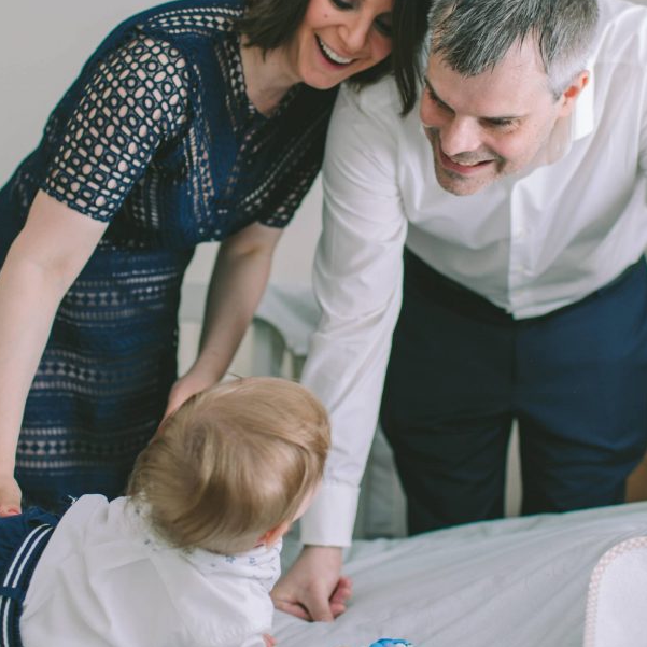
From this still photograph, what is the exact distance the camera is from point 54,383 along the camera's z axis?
4.55 feet

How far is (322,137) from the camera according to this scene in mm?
1482

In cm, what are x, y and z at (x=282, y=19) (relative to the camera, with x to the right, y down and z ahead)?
(-5, -37, 125)

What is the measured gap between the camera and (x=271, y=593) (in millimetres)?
1319

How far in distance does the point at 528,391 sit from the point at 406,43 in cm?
66

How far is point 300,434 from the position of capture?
0.95 m

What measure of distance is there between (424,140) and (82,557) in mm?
722

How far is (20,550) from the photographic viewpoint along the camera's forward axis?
1000mm

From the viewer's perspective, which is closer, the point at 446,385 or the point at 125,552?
the point at 125,552

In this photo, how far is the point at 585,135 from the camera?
139 cm

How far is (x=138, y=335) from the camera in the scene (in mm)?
1431

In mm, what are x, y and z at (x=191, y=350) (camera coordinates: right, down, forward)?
(-305, 62, 2380)

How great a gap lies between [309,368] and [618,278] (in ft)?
1.96

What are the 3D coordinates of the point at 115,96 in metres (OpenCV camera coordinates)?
(-0.24, -0.26, 1.18)

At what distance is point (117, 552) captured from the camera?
96 centimetres

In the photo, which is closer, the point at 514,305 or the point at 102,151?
the point at 102,151

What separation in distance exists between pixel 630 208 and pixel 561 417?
1.18ft

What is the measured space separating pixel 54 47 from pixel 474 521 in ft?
4.57

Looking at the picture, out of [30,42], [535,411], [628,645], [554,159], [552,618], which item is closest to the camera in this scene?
[628,645]

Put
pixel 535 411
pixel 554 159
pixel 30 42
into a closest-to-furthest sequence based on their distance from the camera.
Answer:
pixel 554 159, pixel 535 411, pixel 30 42

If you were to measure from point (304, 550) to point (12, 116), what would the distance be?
1407 millimetres

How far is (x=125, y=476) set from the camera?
4.81 feet
